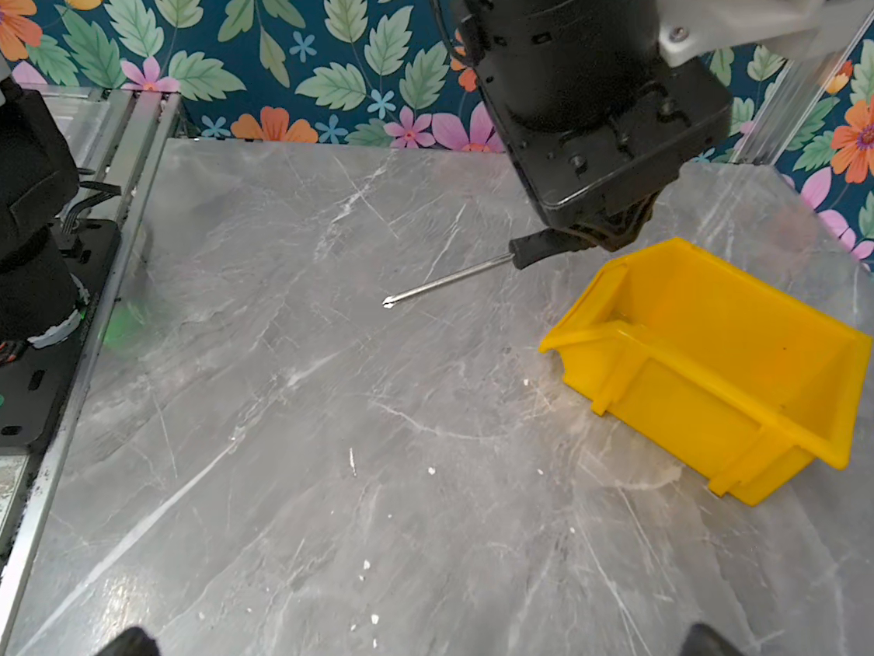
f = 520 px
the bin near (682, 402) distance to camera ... 33 cm
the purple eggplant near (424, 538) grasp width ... Not found
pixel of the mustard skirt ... Not in the image
